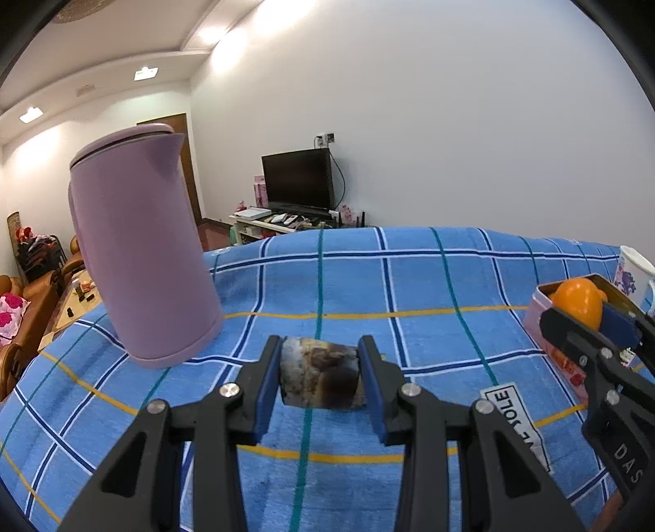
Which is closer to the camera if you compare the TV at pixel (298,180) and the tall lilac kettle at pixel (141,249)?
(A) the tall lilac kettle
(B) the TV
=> (A) the tall lilac kettle
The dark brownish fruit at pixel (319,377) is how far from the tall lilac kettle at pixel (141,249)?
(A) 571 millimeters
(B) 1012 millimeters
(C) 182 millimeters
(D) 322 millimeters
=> (C) 182 millimeters
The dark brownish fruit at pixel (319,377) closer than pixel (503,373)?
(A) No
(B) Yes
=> (B) Yes
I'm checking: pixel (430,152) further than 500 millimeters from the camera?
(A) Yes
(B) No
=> (A) Yes
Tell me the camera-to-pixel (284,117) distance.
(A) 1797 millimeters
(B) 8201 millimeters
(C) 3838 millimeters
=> (A) 1797 millimeters
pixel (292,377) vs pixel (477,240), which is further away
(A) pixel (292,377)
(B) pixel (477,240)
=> (B) pixel (477,240)
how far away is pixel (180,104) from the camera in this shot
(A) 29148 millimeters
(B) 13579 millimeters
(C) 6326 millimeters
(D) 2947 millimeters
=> (D) 2947 millimeters
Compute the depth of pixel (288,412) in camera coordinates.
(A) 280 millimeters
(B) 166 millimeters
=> (B) 166 millimeters
